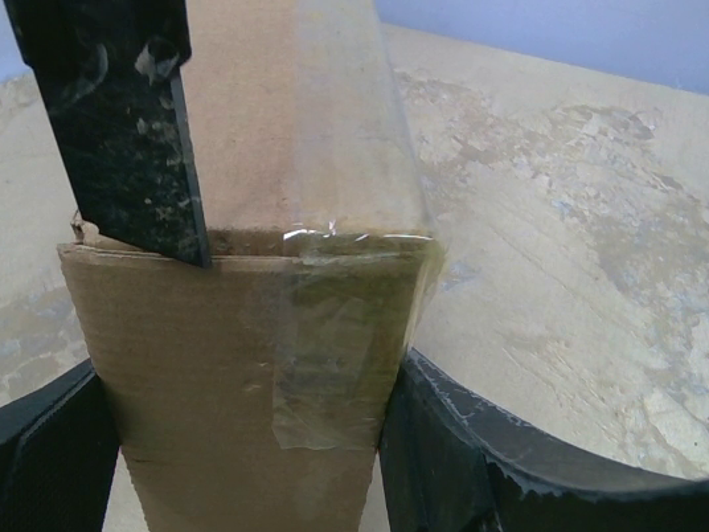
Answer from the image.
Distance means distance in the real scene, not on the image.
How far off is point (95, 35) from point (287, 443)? roughly 0.092 metres
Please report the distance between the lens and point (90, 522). roughly 0.106 metres
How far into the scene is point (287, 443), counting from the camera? roughly 0.124 metres
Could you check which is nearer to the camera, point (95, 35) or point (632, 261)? point (95, 35)
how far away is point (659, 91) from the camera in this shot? roughly 0.560 metres
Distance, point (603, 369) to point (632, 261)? roughly 0.098 metres
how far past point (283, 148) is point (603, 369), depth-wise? roughly 0.205 metres
